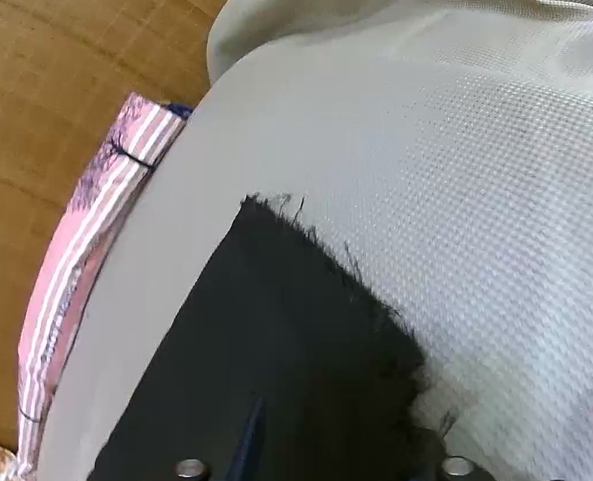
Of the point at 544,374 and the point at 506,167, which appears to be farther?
the point at 506,167

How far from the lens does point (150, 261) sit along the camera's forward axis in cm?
32.2

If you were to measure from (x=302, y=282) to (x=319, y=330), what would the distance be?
27 mm

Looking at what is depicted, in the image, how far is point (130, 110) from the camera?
0.47 metres

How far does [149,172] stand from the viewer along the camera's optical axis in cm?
47.9

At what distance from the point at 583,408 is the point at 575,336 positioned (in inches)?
0.75

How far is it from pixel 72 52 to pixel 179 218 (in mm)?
447

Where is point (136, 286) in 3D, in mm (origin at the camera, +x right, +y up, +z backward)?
(-158, -40, -329)

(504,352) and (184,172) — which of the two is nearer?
(504,352)

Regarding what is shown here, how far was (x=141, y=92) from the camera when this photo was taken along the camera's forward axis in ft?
1.82

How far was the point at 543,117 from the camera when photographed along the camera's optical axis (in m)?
0.10

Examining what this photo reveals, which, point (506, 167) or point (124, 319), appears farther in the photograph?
point (124, 319)

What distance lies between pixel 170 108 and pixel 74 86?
8.79 inches

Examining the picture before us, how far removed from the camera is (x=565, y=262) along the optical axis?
8.0 cm

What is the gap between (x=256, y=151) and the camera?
25.0 cm

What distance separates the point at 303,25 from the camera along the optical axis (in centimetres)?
41.5

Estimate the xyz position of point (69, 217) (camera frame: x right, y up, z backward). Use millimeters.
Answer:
(-355, 53, -485)

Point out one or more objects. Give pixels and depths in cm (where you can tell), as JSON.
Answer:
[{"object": "wooden headboard", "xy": [4, 118]}, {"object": "frayed hem", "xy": [352, 286], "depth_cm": 13.2}]
